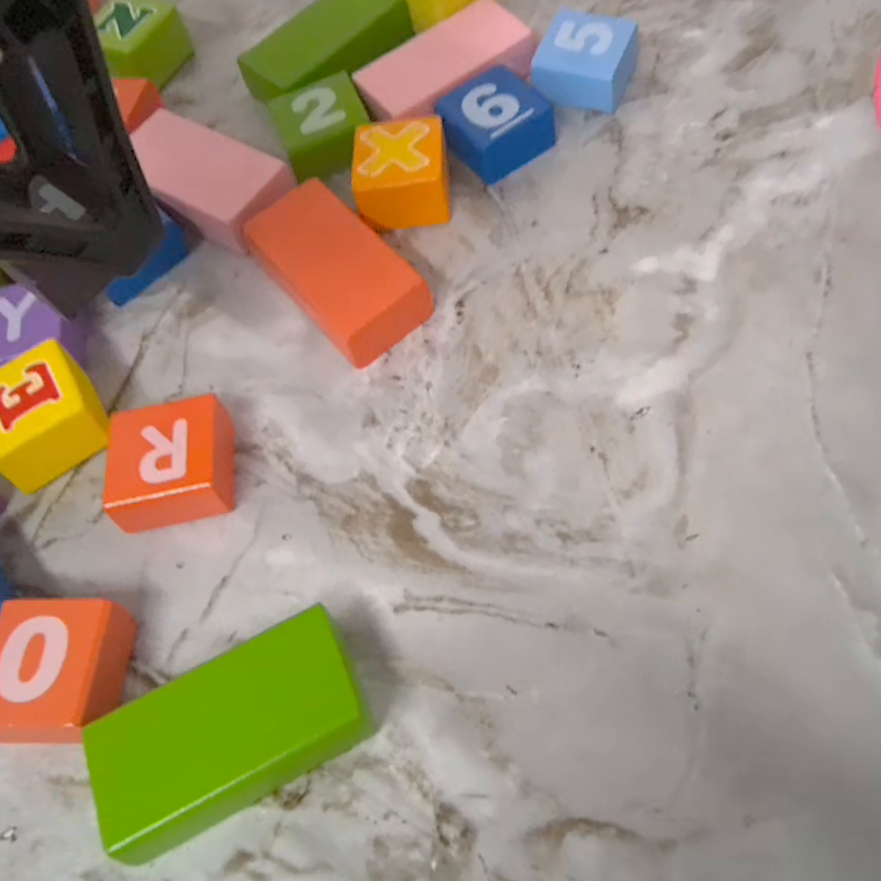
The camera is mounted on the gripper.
How long is the plain green bar near x=193, y=752? Reply in plain English.
=> At its longest, the plain green bar near x=193, y=752 measures roughly 0.060 m.
Which is closer to where the photo was taken from, the plain green bar near x=193, y=752 or the orange block near x=166, y=473? Reply in plain English.
=> In the comparison between the plain green bar near x=193, y=752 and the orange block near x=166, y=473, the closer to the camera is the plain green bar.
Any idea how wide the plain green bar near x=193, y=752 is? Reply in plain English.
=> The real width of the plain green bar near x=193, y=752 is roughly 0.031 m.
open gripper how much for the orange block near x=166, y=473? Reply in plain English.
=> Measured across, the orange block near x=166, y=473 comes to 0.034 m.
